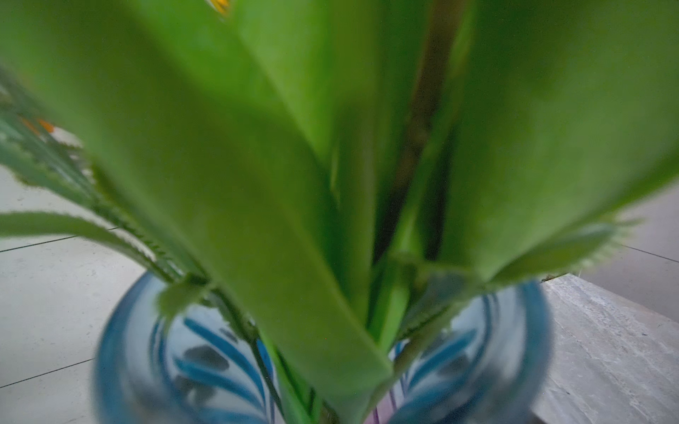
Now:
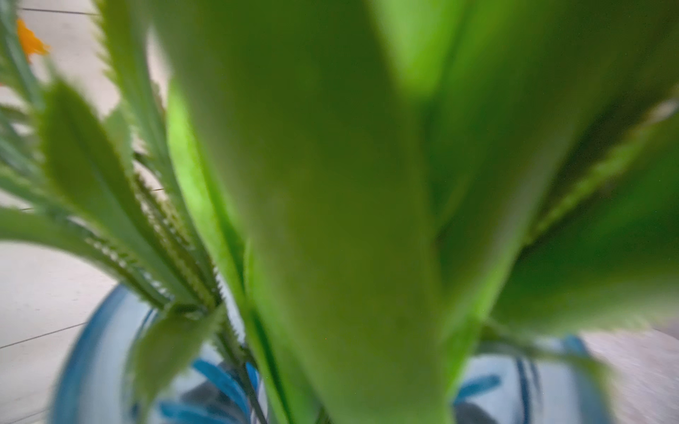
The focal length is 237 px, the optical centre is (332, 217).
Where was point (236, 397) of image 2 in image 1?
on the gripper
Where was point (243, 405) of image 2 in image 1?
on the gripper
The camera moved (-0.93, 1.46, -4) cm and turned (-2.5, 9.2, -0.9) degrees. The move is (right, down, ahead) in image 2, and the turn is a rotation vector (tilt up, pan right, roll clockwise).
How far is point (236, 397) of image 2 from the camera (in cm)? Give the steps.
Match in image 1: it moves with the camera, so can't triangulate
Depth ~ 6.6 cm
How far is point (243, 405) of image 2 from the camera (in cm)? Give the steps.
Match in image 1: it moves with the camera, so can't triangulate
Depth ~ 6.5 cm
